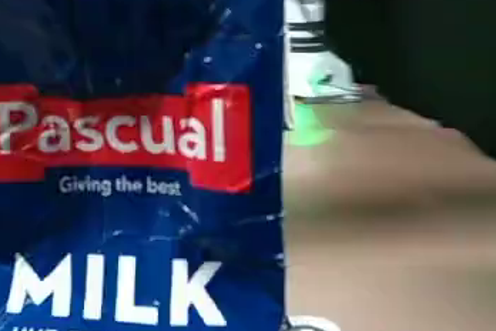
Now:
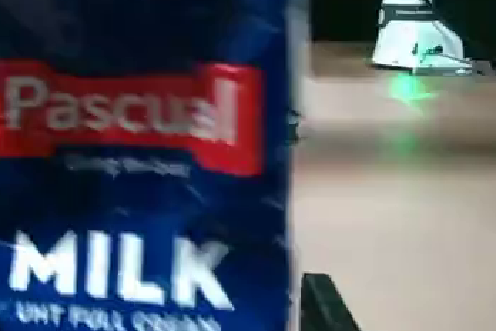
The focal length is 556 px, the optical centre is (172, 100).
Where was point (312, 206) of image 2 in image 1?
hidden
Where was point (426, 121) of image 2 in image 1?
[322, 178]
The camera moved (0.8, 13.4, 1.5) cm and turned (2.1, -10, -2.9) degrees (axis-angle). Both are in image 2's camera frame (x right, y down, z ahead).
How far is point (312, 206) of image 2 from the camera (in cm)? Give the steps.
Match in image 1: hidden, so can't triangulate
Depth ≈ 48.5 cm
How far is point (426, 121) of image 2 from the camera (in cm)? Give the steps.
Match in image 1: (322, 178)
Lens distortion: small
With the camera's turn undone = (322, 178) rotated by (-2.1, 10, 2.9) degrees = (429, 215)
Disparity in y = 215 - 121 = 94 px
Pixels from centre = 215 - 100 = 115 px
Depth = (focal length * move down - pixels from centre * move ahead) / disparity = (556 * 13.4 - 115 * 1.5) / 94 = (7450.4 - 172.5) / 94 = 7277.9 / 94 = 77.4 cm
